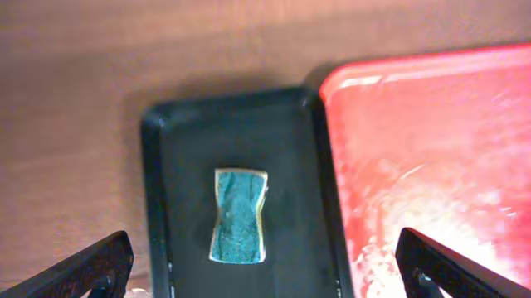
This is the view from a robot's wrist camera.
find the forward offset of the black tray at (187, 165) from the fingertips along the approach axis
Approx. 19.1 centimeters.
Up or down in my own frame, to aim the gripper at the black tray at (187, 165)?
Down.
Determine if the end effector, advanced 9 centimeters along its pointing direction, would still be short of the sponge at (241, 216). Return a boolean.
True
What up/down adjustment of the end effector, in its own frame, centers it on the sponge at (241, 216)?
Down 10.7 centimeters.
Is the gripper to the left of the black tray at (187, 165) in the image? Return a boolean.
False
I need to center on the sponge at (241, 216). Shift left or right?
Left.
